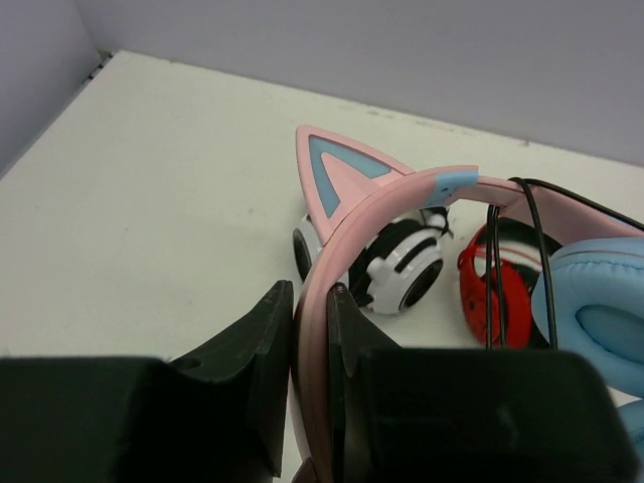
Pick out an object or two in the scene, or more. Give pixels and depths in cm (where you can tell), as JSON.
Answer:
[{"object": "white-and-black headphones", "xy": [408, 267], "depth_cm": 34.8}, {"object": "cat-ear headphones", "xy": [593, 303], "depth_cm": 18.0}, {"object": "red-and-black headphones", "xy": [507, 288]}]

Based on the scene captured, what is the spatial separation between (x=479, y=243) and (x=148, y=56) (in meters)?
0.563

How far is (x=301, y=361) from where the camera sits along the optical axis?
122mm

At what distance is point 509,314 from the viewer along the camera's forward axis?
348mm

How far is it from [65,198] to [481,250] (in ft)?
1.561

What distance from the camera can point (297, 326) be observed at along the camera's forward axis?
0.417 ft

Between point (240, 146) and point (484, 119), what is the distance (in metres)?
0.349

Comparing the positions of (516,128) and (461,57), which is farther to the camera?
(516,128)

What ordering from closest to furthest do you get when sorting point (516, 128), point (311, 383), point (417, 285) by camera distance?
1. point (311, 383)
2. point (417, 285)
3. point (516, 128)

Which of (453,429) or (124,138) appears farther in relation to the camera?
(124,138)

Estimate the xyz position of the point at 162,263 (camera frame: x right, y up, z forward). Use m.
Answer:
(-0.176, -0.018, 0.426)

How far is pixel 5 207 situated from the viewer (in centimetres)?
44.7

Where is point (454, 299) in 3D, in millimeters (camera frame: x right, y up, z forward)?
(142, -58, 430)

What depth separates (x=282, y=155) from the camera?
1.712 feet

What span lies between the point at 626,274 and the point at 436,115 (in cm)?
46.6

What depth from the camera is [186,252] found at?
436 mm

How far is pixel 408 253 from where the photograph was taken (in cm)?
34.6

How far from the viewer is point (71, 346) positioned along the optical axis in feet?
1.223
